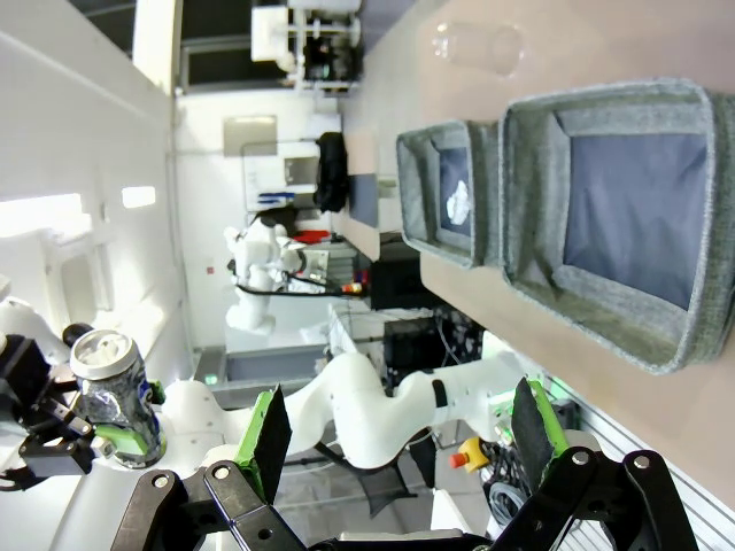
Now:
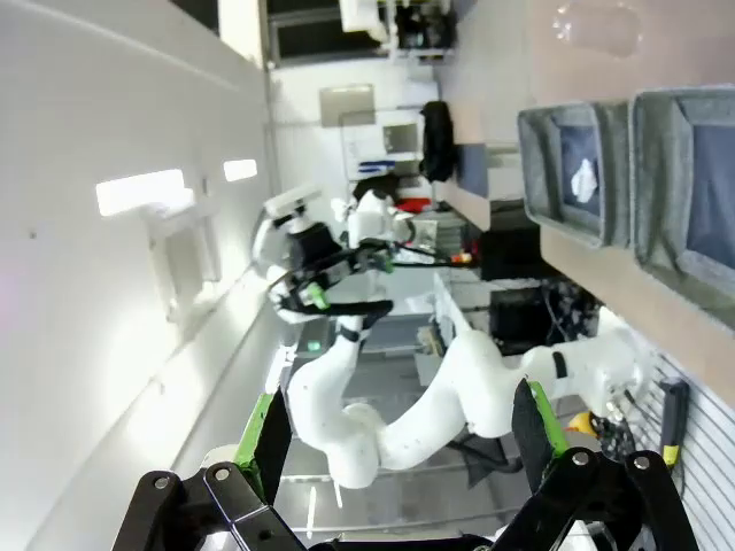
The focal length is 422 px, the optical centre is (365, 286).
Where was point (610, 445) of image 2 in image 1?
[502, 469]
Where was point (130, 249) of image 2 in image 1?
[25, 273]
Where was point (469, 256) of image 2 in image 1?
[359, 286]
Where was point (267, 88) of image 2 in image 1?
[172, 116]
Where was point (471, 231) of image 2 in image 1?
[361, 261]
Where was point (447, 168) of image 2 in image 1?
[340, 198]
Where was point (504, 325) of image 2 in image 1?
[399, 355]
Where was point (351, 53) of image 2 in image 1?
[258, 83]
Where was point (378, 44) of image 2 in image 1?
[285, 74]
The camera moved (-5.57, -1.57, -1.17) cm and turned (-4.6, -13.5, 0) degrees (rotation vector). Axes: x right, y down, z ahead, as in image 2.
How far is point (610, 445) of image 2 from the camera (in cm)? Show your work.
Match in image 1: (502, 469)
Lens distortion: too large to triangulate
Estimated depth ≈ 81.7 cm
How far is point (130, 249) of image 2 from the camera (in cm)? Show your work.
Match in image 1: (25, 273)
Lens distortion: too large to triangulate
Estimated depth ≈ 219.1 cm
